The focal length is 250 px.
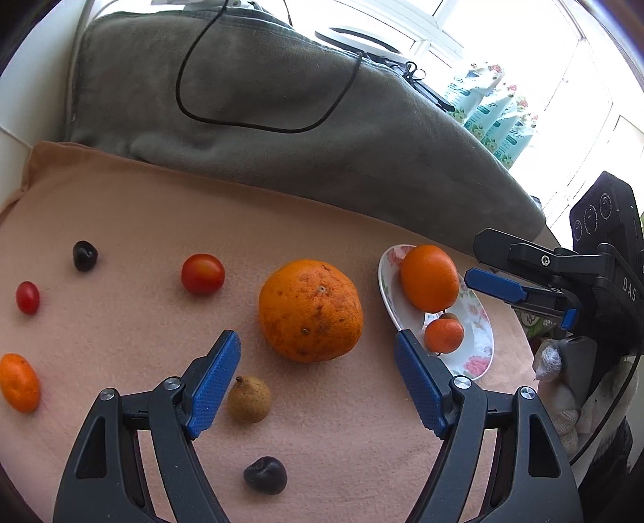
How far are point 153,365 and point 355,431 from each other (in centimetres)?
14.6

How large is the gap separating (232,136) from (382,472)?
33.0 cm

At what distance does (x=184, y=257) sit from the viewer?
188 mm

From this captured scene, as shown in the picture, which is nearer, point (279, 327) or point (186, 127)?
point (279, 327)

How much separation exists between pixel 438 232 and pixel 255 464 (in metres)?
0.390

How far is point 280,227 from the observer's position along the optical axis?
0.259 metres

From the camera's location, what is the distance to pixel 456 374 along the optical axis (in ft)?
0.632

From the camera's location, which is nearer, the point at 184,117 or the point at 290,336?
the point at 290,336

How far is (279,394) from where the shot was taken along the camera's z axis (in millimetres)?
151

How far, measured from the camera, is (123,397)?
60 millimetres

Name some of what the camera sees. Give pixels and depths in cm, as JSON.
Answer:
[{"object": "cloth", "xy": [120, 209], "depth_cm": 18.2}, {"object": "big orange", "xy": [310, 311], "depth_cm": 14.7}]

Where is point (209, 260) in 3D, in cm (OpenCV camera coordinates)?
(-7.9, -0.5, 16.9)

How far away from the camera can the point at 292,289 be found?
0.497ft

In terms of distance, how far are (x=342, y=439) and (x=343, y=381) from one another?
0.047 metres

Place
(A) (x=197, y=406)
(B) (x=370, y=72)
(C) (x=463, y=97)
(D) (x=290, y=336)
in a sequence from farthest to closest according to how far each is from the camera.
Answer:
(C) (x=463, y=97)
(B) (x=370, y=72)
(D) (x=290, y=336)
(A) (x=197, y=406)

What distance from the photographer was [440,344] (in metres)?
0.204

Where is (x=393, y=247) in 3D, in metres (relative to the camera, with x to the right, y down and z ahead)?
(0.087, -0.023, 0.274)

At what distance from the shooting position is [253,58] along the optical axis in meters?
0.160
